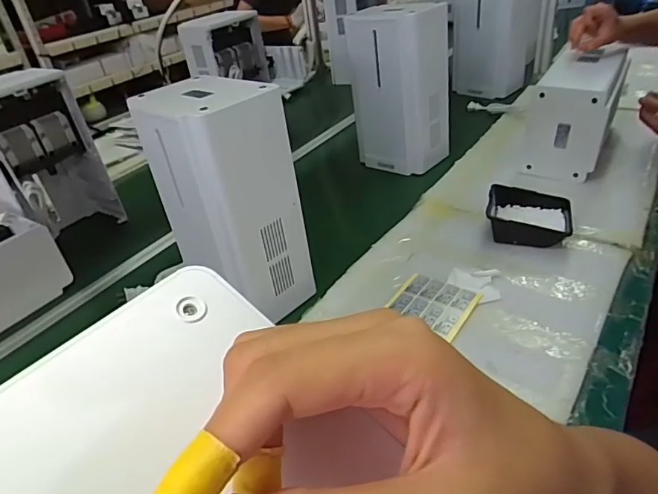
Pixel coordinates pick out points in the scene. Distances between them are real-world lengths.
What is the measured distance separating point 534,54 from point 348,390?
5.421 feet

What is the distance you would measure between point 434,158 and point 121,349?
41.40 inches

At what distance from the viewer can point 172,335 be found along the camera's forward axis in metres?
0.182

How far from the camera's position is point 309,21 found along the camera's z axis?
6.260 ft

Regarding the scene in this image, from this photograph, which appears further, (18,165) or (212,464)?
(18,165)

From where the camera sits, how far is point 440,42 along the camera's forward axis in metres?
1.035

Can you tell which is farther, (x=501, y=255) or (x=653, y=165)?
(x=653, y=165)

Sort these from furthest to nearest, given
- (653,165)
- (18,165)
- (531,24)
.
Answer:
(531,24) → (653,165) → (18,165)

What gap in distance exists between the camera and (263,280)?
2.347 feet

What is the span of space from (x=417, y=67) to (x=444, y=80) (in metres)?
0.095

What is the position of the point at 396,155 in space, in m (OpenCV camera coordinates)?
(0.161, -0.218, 1.137)

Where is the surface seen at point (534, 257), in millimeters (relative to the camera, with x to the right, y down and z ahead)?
(357, 19, 825)

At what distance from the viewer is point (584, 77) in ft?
3.190

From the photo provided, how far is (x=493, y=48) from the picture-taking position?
141.8cm

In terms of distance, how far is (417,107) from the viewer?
1.077m

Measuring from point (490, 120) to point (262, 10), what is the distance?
135.9 cm

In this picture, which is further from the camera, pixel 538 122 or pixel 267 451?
pixel 538 122

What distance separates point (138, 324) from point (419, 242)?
0.737 metres

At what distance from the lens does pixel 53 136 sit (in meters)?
0.972

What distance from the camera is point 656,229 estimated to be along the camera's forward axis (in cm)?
84.1

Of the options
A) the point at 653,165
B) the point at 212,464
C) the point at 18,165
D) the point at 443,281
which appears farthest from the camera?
the point at 653,165

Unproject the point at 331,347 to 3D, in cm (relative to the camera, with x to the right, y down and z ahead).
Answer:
(0.1, 2.7, 12.7)

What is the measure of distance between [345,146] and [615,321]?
132.7 cm
